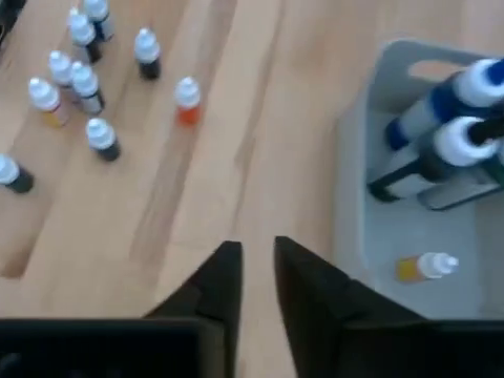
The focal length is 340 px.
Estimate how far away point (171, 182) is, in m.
0.273
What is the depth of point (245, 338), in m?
0.244
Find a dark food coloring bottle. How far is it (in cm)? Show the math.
Pixel: (3, 171)
Edge pixels: (1, 183), (12, 160)
Span in pixels = √((12 - 1)² + (183 - 160)²) = 25 px
Physical span ≈ 1.8 cm
Distance from the camera = focal length × physical span / span in pixels = 340 × 1.8 / 25 = 24.5 cm
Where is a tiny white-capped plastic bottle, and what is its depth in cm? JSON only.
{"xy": [45, 96], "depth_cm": 24.3}
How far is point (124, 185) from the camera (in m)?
0.268
